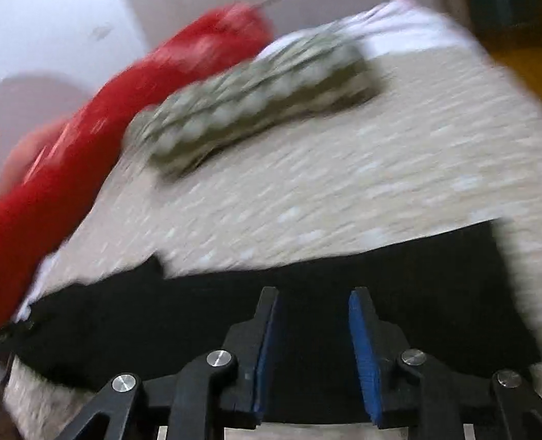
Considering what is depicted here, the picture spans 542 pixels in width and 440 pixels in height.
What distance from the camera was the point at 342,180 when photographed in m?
0.31

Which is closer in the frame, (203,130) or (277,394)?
(277,394)

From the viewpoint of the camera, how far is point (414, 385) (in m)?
0.07

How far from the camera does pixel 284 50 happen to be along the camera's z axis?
51.4 cm

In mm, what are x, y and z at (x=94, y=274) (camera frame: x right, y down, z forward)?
(-263, 79, 414)

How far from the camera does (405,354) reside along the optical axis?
74mm

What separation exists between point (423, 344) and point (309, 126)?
35.5cm

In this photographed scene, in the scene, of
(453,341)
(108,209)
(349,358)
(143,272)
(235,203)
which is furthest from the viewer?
(108,209)

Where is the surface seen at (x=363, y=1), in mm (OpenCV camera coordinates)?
(539, -1380, 1588)

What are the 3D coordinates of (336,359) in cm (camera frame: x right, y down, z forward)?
(3.7, 8.2, 17.1)

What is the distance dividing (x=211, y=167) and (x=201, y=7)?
202.9cm

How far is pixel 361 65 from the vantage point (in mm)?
403

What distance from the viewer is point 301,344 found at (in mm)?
188

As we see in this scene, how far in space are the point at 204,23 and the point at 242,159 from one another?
3.299 ft

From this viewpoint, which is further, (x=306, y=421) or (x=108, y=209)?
(x=108, y=209)

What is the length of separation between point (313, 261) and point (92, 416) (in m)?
0.19

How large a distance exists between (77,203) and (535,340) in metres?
0.76

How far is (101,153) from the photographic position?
645 mm

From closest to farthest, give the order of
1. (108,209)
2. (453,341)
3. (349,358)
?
(453,341) < (349,358) < (108,209)

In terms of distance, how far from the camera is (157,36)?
2.08m

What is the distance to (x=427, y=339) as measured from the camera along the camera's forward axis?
15.0 centimetres

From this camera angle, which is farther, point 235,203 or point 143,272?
point 235,203

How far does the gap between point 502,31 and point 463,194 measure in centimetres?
309.2
